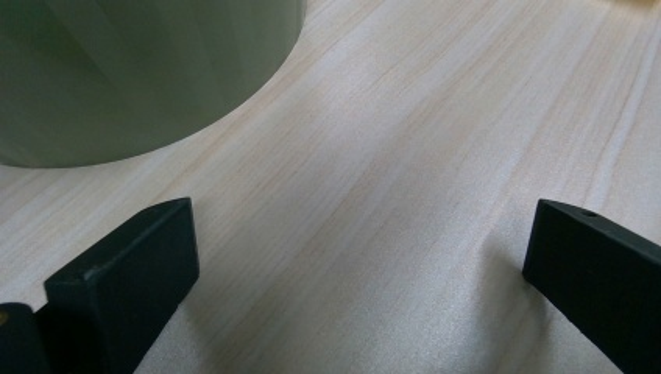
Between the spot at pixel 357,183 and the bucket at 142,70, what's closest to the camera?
Comparing the spot at pixel 357,183 and the bucket at 142,70, the smaller distance from the camera belongs to the bucket at 142,70.
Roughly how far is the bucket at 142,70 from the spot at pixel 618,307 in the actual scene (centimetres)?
The spot at pixel 618,307 lies at a distance from the bucket at 142,70 of about 11.9cm.
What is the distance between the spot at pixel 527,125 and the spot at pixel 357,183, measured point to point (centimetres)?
The real-world distance between the spot at pixel 527,125 and the spot at pixel 357,183 is approximately 6.6cm.
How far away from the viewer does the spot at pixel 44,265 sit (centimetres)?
The photo places the spot at pixel 44,265 at a depth of 9.8cm.
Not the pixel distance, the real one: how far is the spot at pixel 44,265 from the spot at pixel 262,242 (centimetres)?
In the real scene, the spot at pixel 44,265 and the spot at pixel 262,242 are separated by 6.4cm, point to point.
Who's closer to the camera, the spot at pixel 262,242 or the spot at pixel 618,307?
Between the spot at pixel 262,242 and the spot at pixel 618,307, the one that comes first in depth is the spot at pixel 618,307.
